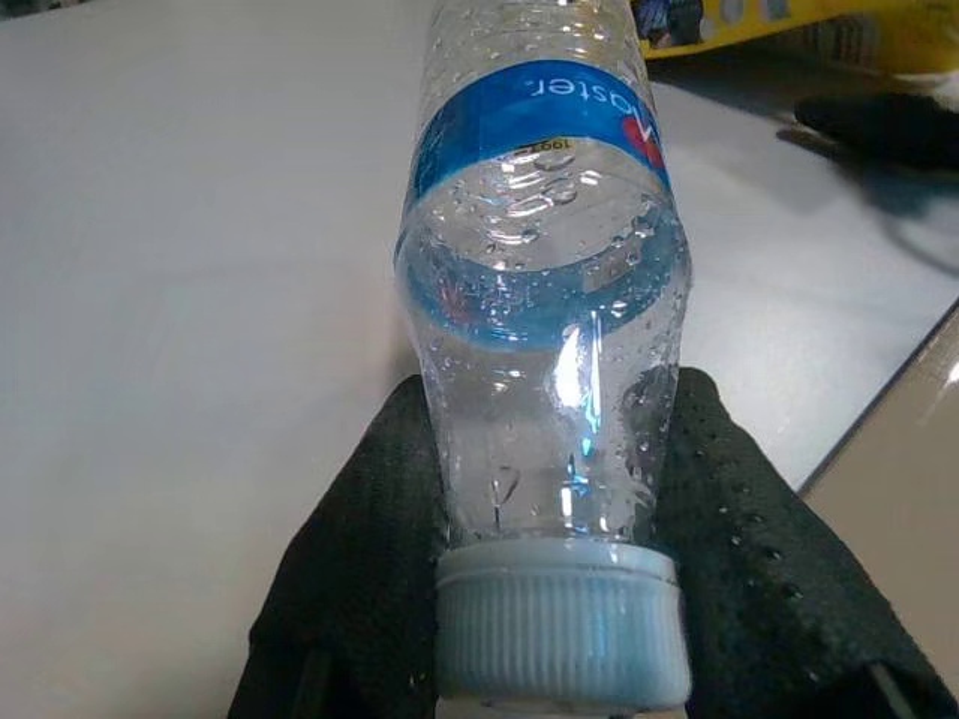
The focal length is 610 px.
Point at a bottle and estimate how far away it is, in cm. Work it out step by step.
Pixel: (541, 262)
Edges: (420, 357), (676, 357)
Size in the image = 676 - 420 = 256 px
Real size: about 3.5 cm
Distance = focal length * real size / size in the image = 610 * 3.5 / 256 = 8.3 cm
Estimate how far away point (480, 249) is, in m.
0.09
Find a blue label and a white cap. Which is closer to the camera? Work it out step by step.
Blue label: at (528, 104), depth: about 9.3 cm
White cap: at (558, 625), depth: about 5.9 cm
Compare the depths: 5.9 < 9.3
Answer: white cap
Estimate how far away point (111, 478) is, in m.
0.16
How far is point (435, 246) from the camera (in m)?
0.09
